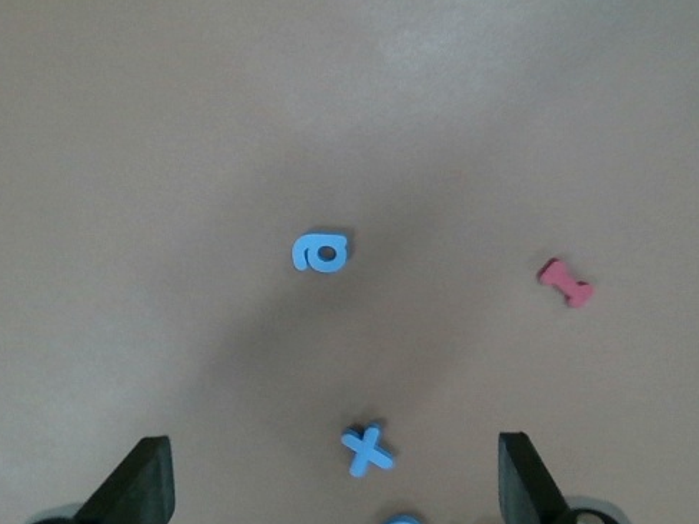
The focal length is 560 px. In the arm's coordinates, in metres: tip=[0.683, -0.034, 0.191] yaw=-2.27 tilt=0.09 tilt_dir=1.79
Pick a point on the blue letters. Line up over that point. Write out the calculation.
Blue letters: pixel (323, 254)
Spot straight below the gripper: (368, 279)
Error right in the picture: about -0.028 m
Error up in the picture: about 0.017 m
Picture right, in the arm's axes = (cos(yaw), sin(yaw)) = (cos(-2.27), sin(-2.27)) = (-0.644, -0.765)
Picture up, in the arm's axes = (-sin(yaw), cos(yaw)) = (0.765, -0.644)
Move = error right * picture right + error up * picture up = -0.028 * (-0.644, -0.765) + 0.017 * (0.765, -0.644) = (0.031, 0.010) m
Goal = tip + move = (0.683, -0.034) + (0.031, 0.010) = (0.714, -0.024) m
Distance to move = sqrt(0.031^2 + 0.010^2) = 0.033 m
Lined up before moving (within 0.02 m)? 0.033 >= 0.02, so no
